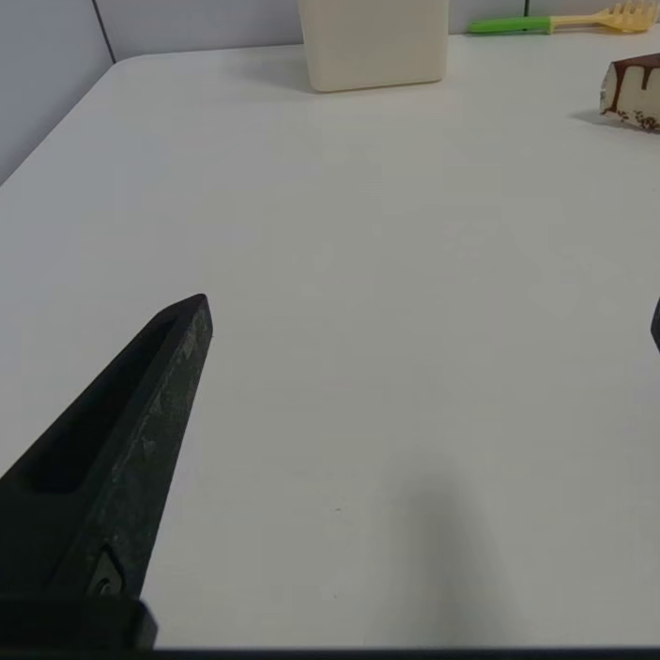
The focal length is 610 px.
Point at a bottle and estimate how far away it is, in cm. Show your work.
Pixel: (376, 24)
Opposite edges: (303, 37), (447, 37)
Size in the image = 447 − 303 = 144 px
Real size ≈ 10.8 cm
Depth = focal length × real size ÷ size in the image = 610 × 10.8 ÷ 144 = 45.8 cm
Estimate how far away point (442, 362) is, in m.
0.247
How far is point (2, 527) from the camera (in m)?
0.069
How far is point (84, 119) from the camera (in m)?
0.468
